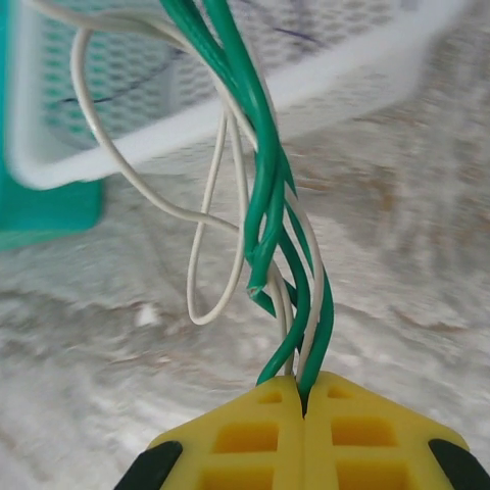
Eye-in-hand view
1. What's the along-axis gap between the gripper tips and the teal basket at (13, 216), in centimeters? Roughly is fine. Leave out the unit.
17
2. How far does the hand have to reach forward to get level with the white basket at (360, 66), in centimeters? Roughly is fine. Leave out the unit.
9
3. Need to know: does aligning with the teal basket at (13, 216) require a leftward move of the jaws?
Yes
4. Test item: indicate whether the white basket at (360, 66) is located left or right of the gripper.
right
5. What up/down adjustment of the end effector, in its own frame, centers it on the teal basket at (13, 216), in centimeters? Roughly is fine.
2 down
